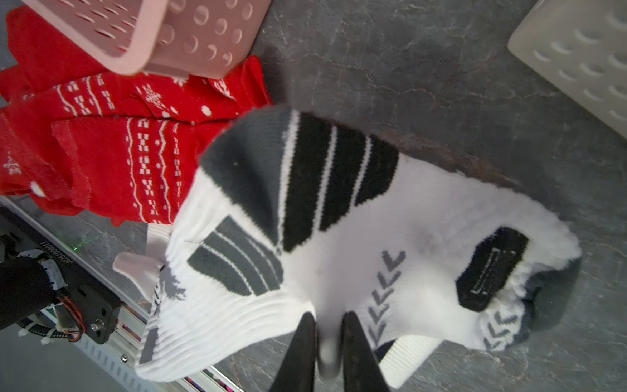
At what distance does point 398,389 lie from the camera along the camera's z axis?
20.0 cm

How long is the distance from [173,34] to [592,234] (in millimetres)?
244

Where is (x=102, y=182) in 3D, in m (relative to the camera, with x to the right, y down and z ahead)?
(-0.172, -0.011, 0.207)

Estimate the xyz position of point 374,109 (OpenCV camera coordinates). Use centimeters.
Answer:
(4.1, -5.3, 15.6)

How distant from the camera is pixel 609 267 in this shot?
0.135m

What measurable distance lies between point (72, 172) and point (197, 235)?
0.577 ft

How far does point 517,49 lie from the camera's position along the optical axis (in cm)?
11.9

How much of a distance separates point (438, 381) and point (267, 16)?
283mm

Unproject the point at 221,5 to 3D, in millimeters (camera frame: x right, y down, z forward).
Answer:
(-45, -89, 121)

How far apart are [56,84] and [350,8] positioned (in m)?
0.230

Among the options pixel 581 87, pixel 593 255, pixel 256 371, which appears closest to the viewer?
pixel 581 87

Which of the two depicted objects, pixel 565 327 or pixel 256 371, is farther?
pixel 256 371

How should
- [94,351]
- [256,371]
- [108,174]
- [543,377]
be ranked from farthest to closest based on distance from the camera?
[94,351], [256,371], [108,174], [543,377]

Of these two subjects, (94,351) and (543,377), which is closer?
(543,377)

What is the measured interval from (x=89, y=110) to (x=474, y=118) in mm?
277

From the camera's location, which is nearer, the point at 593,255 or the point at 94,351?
the point at 593,255

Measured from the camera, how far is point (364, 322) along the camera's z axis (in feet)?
0.383

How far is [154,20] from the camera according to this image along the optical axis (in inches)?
3.86

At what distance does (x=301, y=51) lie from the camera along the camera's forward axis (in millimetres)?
162

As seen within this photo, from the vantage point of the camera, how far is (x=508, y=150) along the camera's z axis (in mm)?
138

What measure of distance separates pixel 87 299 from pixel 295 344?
33.8 centimetres

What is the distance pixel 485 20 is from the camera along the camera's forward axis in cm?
12.7

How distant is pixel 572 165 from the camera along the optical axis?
0.130 meters
